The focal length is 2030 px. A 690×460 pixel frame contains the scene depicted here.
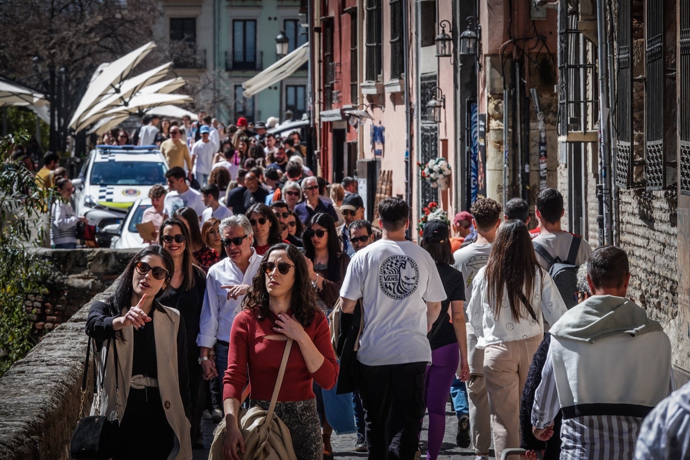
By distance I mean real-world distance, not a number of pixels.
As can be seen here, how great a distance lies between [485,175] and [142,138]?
101 ft

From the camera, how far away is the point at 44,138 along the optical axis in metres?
79.9

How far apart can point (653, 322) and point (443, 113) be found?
23.5 metres

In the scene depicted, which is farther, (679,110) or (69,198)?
(69,198)

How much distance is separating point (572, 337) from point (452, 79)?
72.7 ft

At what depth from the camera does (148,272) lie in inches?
422

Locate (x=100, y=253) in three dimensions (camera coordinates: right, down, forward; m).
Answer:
(-3.17, 0.31, 26.33)

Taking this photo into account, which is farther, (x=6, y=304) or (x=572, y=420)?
(x=6, y=304)

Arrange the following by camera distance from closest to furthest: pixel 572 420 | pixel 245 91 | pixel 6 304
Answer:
pixel 572 420 → pixel 6 304 → pixel 245 91

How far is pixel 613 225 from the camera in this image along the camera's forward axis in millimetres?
19062

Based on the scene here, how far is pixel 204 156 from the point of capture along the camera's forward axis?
4809 cm

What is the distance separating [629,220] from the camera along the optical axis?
18734 mm

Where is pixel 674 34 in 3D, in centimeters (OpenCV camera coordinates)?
(257, -152, 1580)

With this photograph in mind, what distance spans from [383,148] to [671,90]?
2503 centimetres

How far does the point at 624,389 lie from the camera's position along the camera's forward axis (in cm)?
858

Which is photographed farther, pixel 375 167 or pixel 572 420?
pixel 375 167

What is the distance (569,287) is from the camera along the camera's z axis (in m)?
13.6

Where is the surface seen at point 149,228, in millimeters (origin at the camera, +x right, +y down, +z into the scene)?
(-2305, -23, 23891)

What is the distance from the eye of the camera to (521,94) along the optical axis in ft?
87.9

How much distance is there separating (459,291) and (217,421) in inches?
157

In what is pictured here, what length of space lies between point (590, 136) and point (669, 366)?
12077mm

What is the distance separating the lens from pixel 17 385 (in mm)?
11141

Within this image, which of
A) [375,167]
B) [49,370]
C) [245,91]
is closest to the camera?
[49,370]
